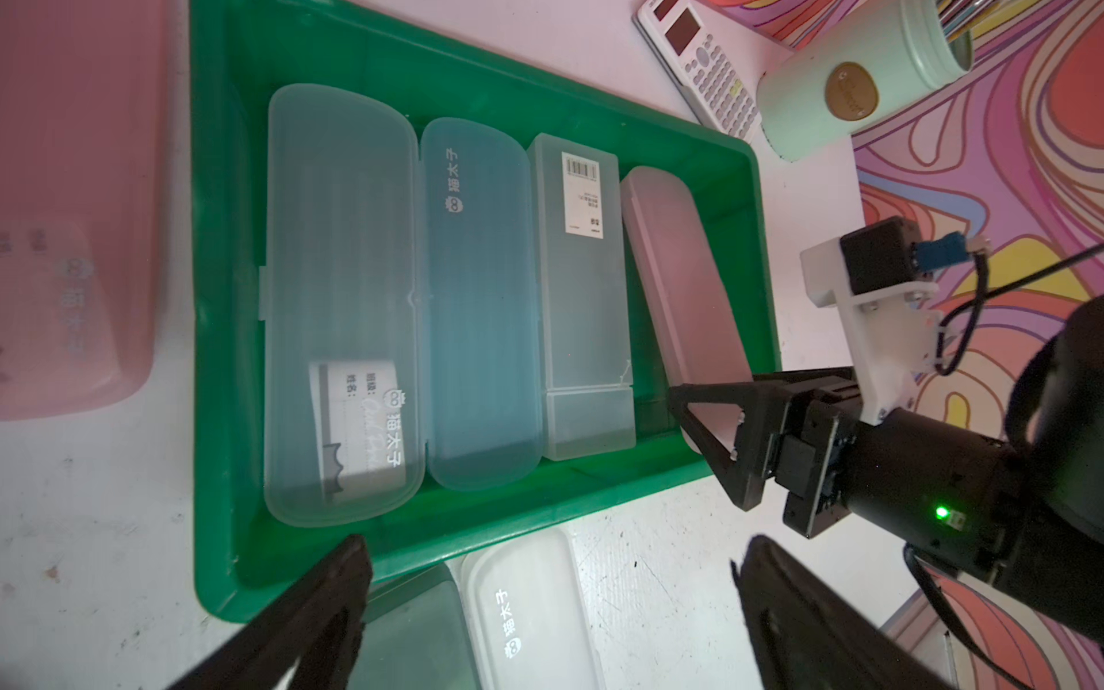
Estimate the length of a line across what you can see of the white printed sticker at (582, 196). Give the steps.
Physical size ≈ 5.5 cm
Opposite edges: (580, 156), (584, 236)
Size in the image = √((584 − 580)² + (236 − 156)²) = 80 px
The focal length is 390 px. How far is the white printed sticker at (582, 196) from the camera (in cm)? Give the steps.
Depth = focal length × physical size / size in the image = 390 × 5.5 / 80 = 26.8 cm
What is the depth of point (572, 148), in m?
0.278
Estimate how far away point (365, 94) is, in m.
0.211
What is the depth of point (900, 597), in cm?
50.5
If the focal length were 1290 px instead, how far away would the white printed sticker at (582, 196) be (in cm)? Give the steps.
Depth = focal length × physical size / size in the image = 1290 × 5.5 / 80 = 88.7 cm
